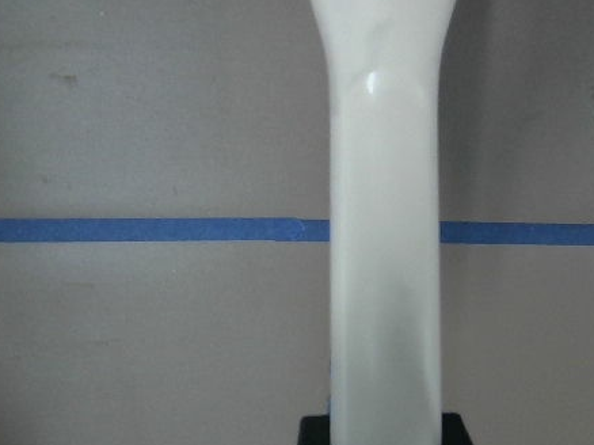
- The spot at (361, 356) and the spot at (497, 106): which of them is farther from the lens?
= spot at (497, 106)
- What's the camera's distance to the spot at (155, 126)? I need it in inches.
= 9
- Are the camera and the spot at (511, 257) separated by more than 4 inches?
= Yes.
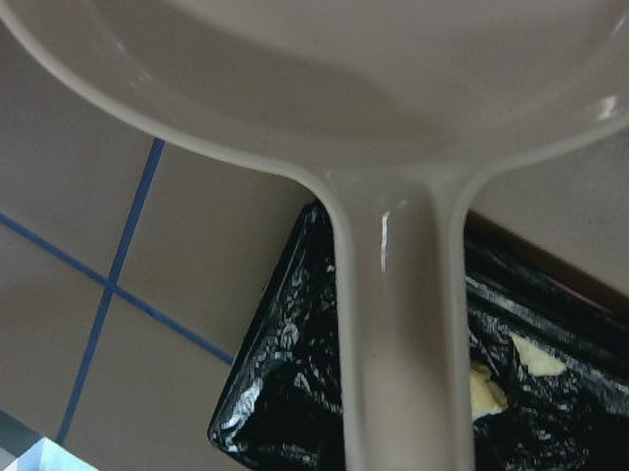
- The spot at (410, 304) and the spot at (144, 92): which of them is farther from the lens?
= spot at (144, 92)
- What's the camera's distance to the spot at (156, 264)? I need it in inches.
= 23
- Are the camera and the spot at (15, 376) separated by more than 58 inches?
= No.
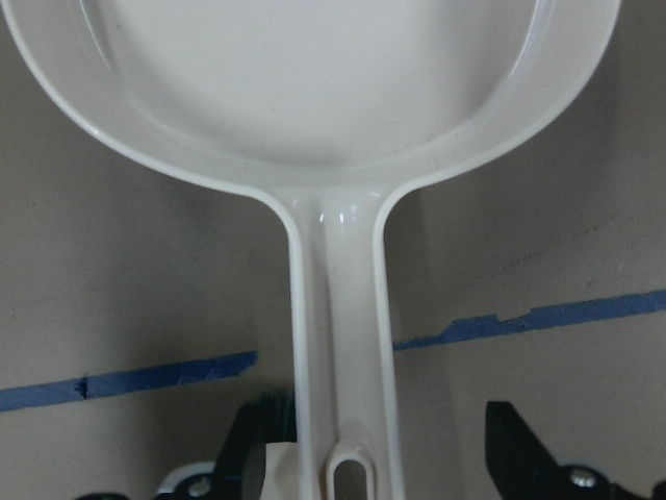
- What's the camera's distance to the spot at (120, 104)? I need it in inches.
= 8
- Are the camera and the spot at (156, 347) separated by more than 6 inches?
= Yes.
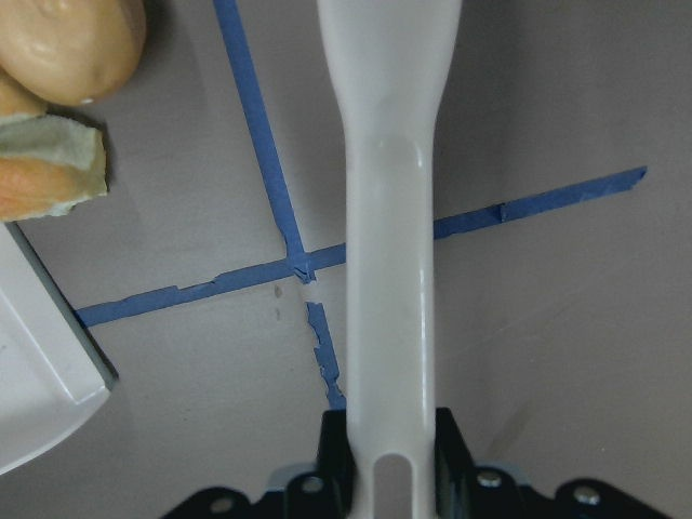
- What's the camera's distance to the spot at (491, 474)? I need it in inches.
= 5
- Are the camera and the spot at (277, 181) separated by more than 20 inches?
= No.
